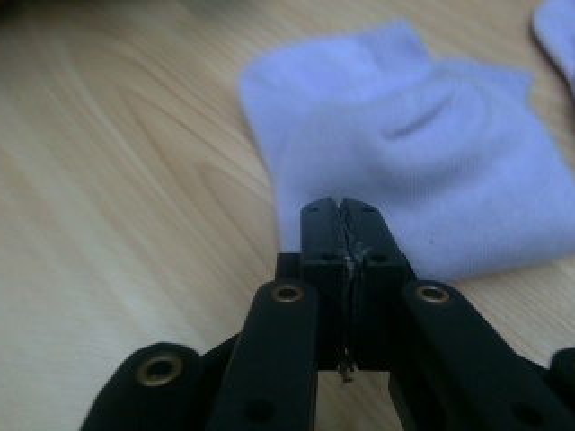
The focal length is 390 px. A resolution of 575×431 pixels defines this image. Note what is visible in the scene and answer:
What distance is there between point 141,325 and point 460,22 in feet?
0.543

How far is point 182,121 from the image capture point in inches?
5.59

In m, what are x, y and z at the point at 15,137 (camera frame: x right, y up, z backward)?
(-0.098, 0.028, -0.142)

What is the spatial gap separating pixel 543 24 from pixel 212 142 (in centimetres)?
13.7

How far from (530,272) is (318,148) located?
2.87 inches

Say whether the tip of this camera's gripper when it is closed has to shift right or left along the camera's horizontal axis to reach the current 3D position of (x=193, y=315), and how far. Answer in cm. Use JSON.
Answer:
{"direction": "left", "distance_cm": 3.8}

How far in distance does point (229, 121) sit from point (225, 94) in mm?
13

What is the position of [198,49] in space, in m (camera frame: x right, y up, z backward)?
(-0.036, 0.067, -0.158)

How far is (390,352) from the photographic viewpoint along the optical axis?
0.255ft

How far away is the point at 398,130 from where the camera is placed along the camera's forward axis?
113mm

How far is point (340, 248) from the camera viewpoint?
8.1cm

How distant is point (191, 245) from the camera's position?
4.75 inches

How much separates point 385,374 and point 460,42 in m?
0.131

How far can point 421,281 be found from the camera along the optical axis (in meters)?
0.075

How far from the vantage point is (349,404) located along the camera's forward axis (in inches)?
3.88

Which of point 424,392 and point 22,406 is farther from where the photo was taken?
point 22,406

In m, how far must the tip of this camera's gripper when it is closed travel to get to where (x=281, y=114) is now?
0.040

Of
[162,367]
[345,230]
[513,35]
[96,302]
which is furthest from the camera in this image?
[513,35]

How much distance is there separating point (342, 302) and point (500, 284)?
0.200 feet

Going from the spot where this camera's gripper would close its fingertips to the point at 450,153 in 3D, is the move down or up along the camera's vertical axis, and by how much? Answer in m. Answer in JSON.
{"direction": "up", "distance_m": 0.024}

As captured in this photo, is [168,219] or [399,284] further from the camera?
[168,219]

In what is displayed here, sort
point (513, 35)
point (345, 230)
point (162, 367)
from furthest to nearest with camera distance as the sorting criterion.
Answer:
point (513, 35) > point (345, 230) > point (162, 367)

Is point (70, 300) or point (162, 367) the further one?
point (70, 300)

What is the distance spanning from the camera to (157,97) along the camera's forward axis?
5.80 inches

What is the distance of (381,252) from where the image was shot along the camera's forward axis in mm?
78

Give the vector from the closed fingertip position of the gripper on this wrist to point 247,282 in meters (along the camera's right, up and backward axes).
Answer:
(-0.024, -0.013, -0.003)

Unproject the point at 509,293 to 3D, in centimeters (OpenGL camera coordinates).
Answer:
(6.3, -2.2, -10.9)
